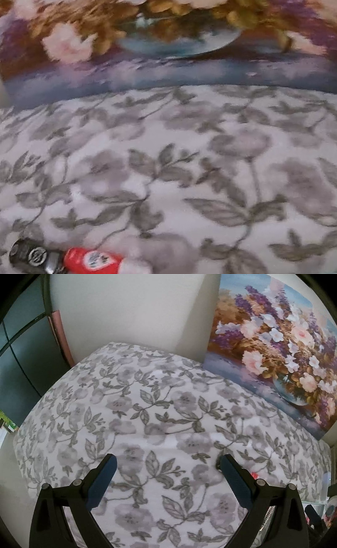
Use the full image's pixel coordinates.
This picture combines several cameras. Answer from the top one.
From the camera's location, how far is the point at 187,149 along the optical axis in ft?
0.948

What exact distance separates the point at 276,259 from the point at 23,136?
38.1 cm

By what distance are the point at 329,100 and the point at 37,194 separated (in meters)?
0.412

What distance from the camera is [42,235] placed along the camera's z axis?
0.232m

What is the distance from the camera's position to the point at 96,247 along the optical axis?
0.214m

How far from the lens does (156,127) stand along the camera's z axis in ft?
1.053

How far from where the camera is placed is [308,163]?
10.00 inches

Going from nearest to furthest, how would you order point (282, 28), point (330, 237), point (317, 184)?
1. point (330, 237)
2. point (317, 184)
3. point (282, 28)

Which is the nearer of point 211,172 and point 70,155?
point 211,172

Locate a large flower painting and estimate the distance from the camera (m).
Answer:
(167, 1), 0.315 m

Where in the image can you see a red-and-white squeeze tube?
(103, 263)

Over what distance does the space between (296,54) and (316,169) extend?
0.567ft

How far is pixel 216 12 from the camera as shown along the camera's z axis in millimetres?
315

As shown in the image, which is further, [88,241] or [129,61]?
[129,61]

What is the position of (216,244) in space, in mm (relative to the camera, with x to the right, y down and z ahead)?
(41, 89, 204)

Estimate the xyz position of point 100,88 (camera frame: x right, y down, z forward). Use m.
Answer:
(-0.103, -0.079, 0.400)

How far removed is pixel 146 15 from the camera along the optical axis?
0.329m

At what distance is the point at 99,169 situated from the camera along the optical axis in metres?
0.285

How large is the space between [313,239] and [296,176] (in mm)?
70

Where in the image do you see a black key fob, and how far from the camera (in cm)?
[37, 261], 18.6 cm
